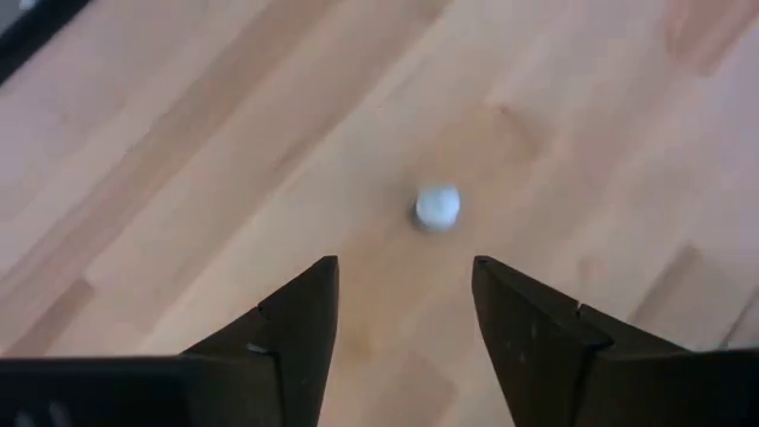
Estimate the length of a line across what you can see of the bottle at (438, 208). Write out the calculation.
Actual span ~ 1.9 cm
Edge pixels: (414, 208), (459, 208)
Apparent span = 459 - 414 = 45 px
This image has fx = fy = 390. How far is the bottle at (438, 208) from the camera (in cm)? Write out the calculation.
Distance from the camera = focal length * actual span / apparent span = 390 * 1.9 / 45 = 16.5 cm
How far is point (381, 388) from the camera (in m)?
0.19
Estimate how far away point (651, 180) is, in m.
0.21
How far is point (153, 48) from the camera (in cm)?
20.0
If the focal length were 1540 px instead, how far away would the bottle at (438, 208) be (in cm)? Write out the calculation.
Distance from the camera = focal length * actual span / apparent span = 1540 * 1.9 / 45 = 65.0 cm
